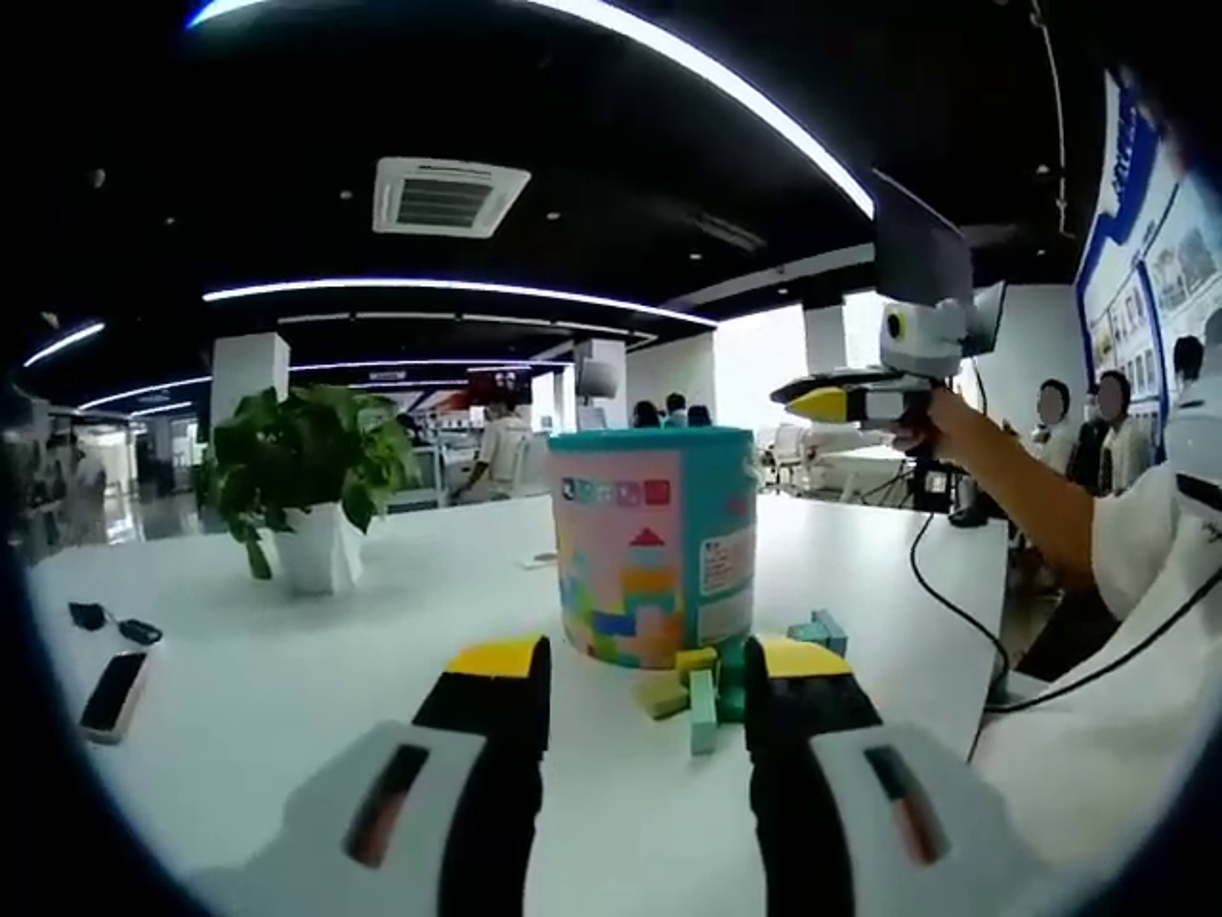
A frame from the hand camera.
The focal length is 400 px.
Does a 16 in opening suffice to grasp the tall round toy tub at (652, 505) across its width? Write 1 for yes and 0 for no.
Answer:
1
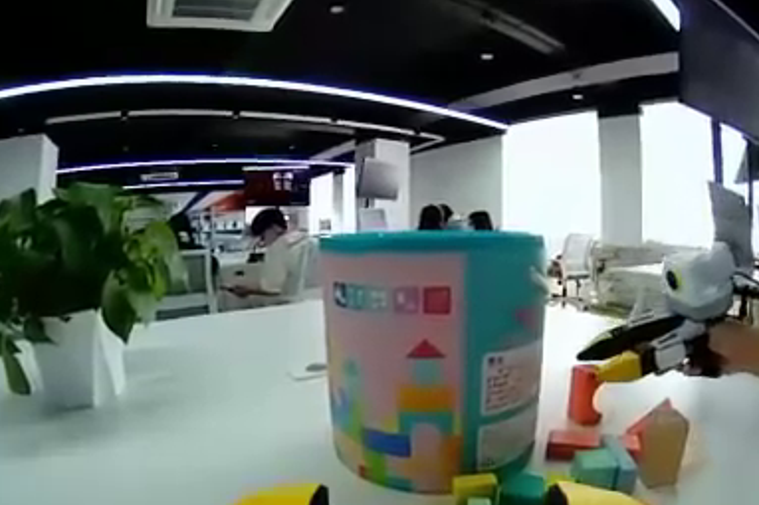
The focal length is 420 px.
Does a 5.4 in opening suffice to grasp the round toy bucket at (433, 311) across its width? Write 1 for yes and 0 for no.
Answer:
0
